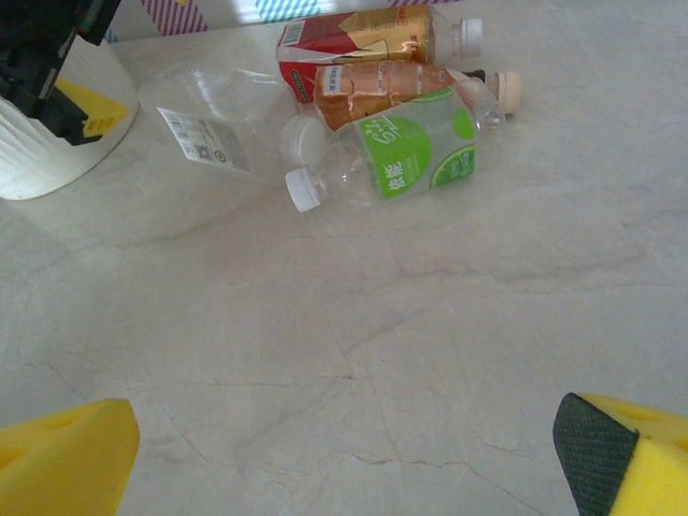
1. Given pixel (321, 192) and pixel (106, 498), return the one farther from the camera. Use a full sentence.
Measured from the camera, the farther of pixel (321, 192) and pixel (106, 498) is pixel (321, 192).
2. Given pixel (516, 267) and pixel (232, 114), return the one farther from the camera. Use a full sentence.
Measured from the camera, the farther of pixel (516, 267) and pixel (232, 114) is pixel (232, 114).
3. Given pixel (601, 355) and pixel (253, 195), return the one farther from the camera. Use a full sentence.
Measured from the camera, the farther of pixel (601, 355) and pixel (253, 195) is pixel (253, 195).
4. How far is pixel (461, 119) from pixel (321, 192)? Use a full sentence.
Pixel (461, 119) and pixel (321, 192) sit about 11.1 cm from each other.
